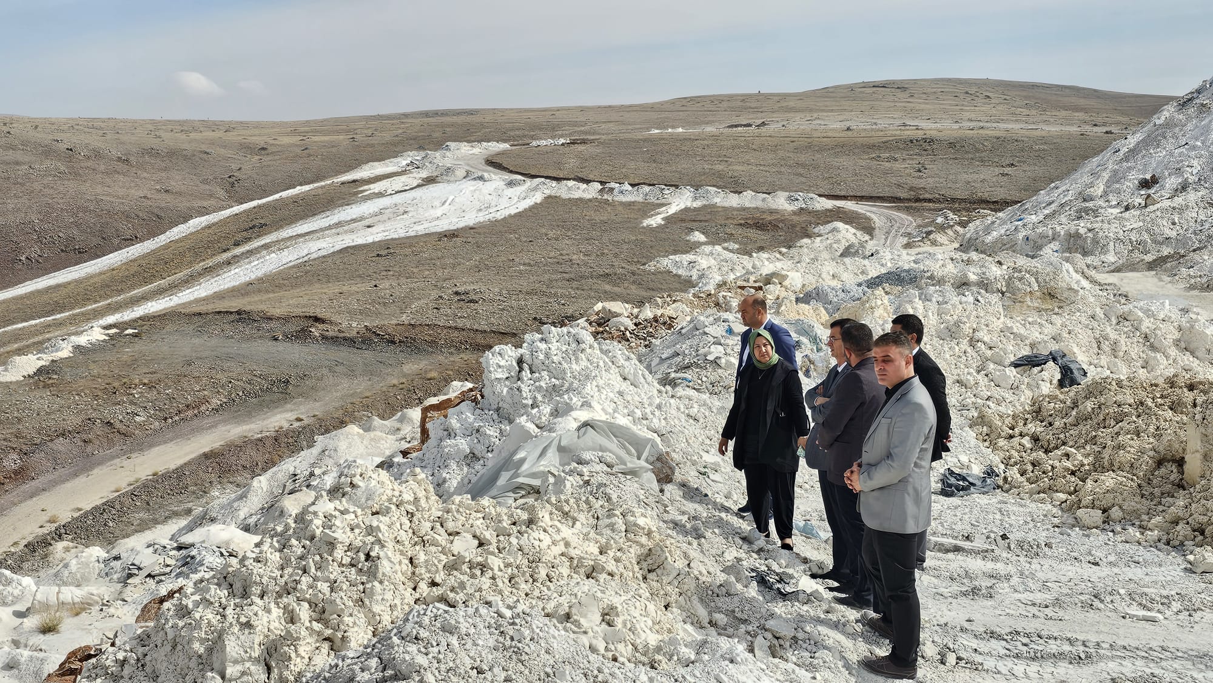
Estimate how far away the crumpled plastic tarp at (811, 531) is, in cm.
646.1
